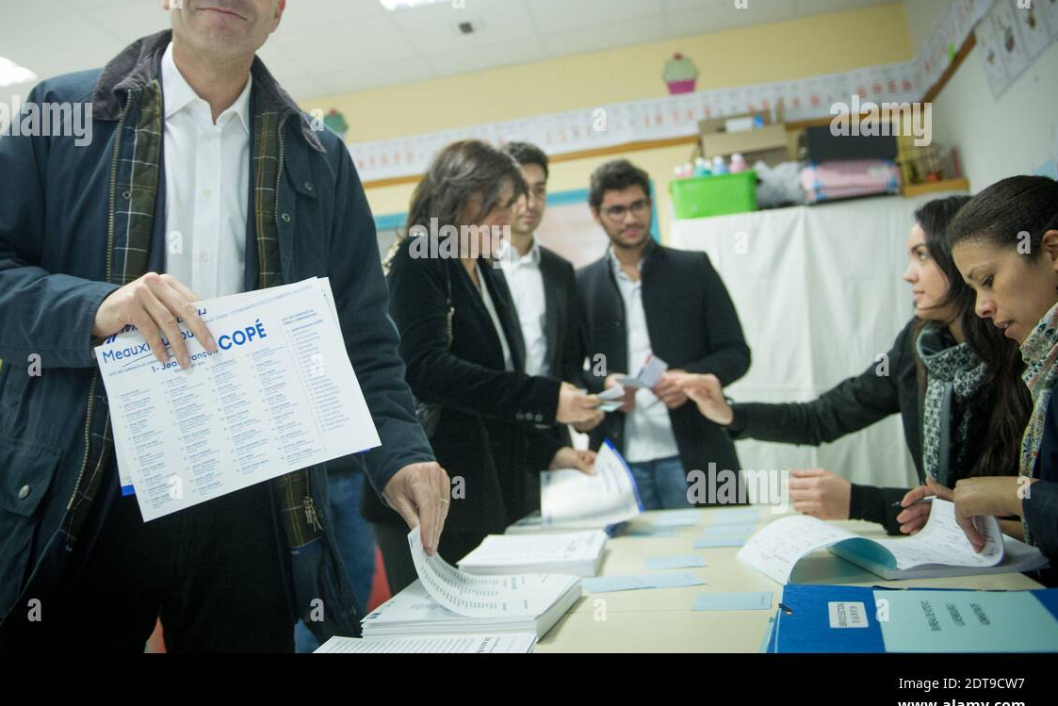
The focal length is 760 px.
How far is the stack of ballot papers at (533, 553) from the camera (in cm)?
105.7
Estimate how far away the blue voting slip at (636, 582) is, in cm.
92.3
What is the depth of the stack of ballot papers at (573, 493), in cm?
135.9
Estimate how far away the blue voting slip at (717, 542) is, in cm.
113.8
